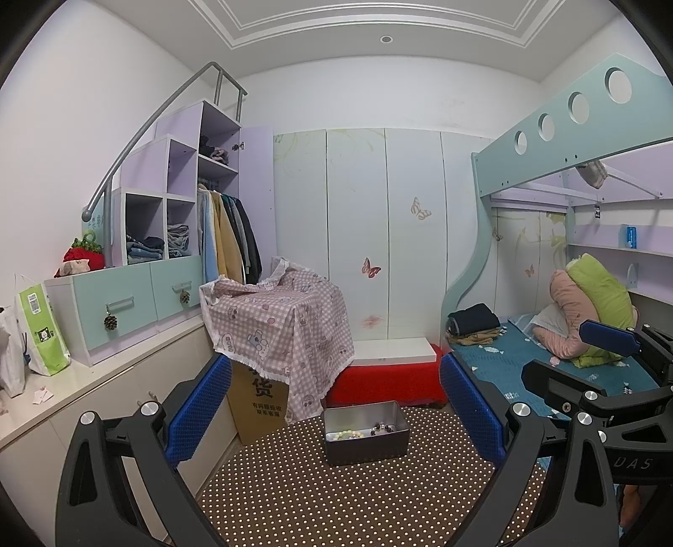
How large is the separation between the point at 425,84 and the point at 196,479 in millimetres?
2824

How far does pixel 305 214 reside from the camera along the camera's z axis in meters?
1.707

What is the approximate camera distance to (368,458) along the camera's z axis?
37.3 cm

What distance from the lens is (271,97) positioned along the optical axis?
1.595 metres

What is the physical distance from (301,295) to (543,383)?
1171 mm

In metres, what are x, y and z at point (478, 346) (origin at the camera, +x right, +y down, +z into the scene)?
(0.861, 0.394, 1.380)

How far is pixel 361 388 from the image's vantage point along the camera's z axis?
1.468 m

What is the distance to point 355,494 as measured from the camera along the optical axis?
0.998 feet

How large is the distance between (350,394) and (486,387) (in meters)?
1.542

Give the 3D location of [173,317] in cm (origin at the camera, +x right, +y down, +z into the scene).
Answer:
(-71.8, 15.8, 97.8)

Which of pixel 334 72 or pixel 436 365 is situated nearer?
pixel 436 365

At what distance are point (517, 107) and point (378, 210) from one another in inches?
62.73

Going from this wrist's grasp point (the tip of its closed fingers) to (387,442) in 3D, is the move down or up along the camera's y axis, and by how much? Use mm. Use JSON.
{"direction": "down", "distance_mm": 233}

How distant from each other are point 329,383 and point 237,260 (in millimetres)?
832

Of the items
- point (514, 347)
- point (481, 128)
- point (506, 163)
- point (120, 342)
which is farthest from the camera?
point (481, 128)

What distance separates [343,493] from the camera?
0.307 m

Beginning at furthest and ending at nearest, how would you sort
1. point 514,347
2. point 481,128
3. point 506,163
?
1. point 481,128
2. point 514,347
3. point 506,163

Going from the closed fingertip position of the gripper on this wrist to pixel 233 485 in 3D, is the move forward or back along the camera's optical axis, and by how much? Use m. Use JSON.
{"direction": "forward", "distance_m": 0.180}

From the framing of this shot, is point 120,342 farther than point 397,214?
No

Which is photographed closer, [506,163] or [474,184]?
[506,163]

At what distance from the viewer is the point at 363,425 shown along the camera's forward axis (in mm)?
465

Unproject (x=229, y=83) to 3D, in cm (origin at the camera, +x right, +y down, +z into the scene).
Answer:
(-90.2, -165.2, 156.5)

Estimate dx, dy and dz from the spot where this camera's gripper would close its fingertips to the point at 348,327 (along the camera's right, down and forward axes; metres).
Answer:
(0.075, 0.255, 1.493)

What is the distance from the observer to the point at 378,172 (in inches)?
63.75

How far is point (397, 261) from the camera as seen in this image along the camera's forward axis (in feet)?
5.580

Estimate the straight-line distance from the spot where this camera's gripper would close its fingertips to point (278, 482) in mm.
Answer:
377

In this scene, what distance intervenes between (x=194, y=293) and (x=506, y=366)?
1.622 metres
